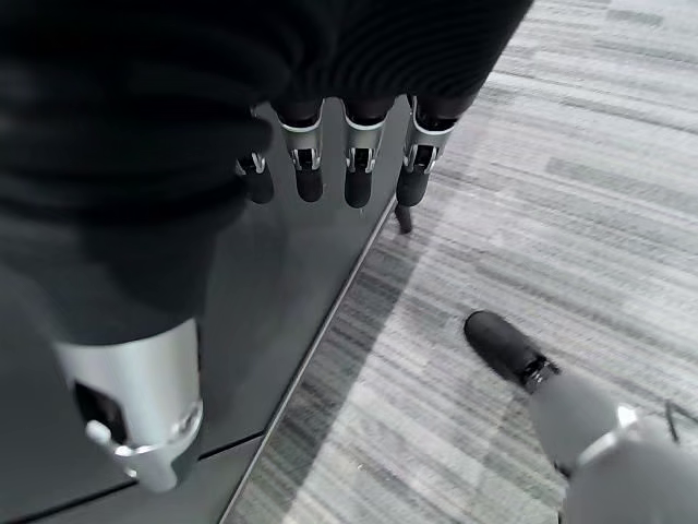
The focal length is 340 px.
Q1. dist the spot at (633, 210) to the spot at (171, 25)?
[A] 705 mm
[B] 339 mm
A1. A

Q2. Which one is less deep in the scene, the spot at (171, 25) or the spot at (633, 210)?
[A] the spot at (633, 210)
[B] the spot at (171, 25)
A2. B

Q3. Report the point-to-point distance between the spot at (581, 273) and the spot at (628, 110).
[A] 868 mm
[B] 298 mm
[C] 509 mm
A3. B

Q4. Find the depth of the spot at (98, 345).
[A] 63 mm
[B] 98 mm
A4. A

